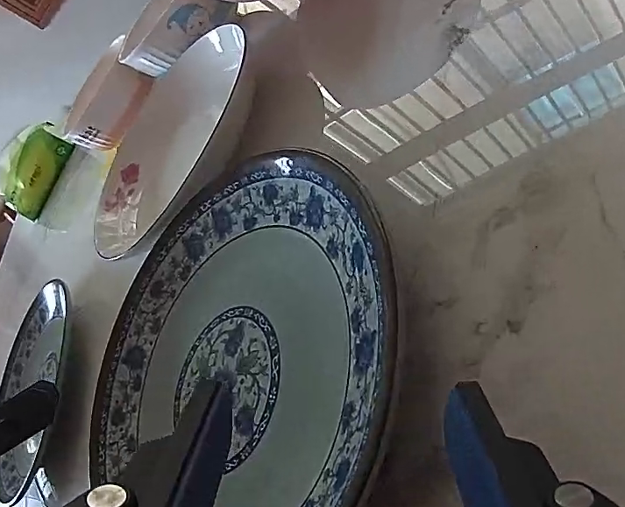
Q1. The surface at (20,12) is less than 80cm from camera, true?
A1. no

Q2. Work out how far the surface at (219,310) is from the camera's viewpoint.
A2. 23.9cm

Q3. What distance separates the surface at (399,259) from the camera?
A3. 18.6cm

